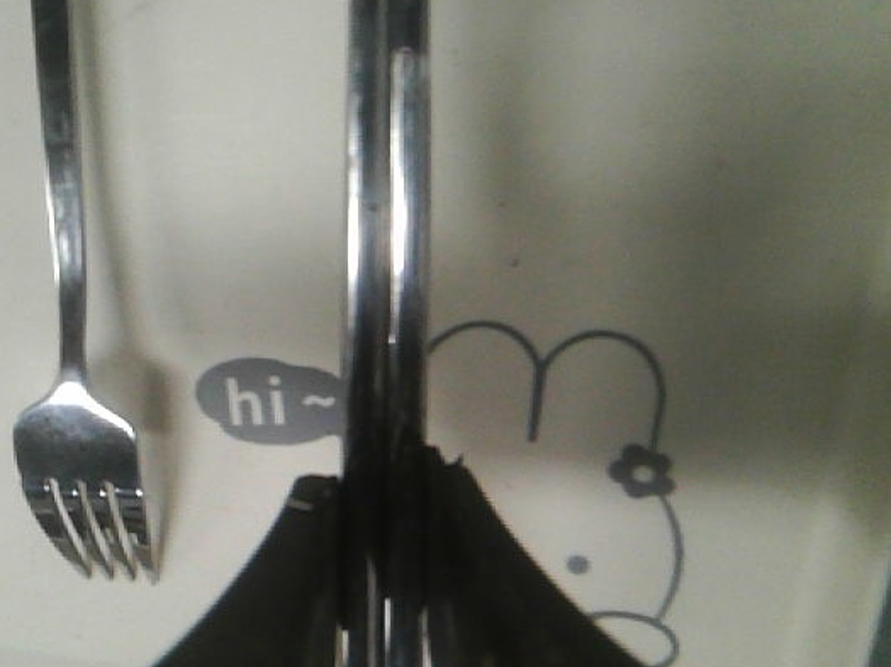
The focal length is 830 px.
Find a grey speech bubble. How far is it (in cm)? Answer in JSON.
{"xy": [265, 401], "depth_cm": 16.5}
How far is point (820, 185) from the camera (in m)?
0.143
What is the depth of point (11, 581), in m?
0.182
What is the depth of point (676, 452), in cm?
15.8
